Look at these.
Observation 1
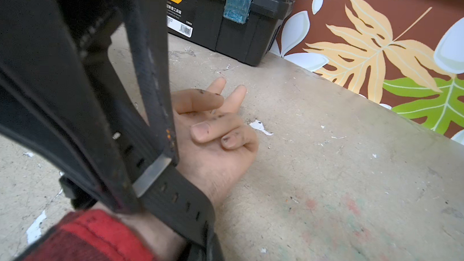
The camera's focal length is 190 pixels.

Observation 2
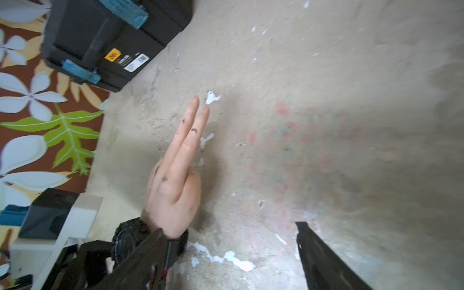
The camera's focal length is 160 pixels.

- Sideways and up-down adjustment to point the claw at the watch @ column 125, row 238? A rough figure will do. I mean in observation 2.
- 12 cm left / 8 cm down
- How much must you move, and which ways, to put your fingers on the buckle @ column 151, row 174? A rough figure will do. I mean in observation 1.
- 2 cm left / 4 cm up / 0 cm forward
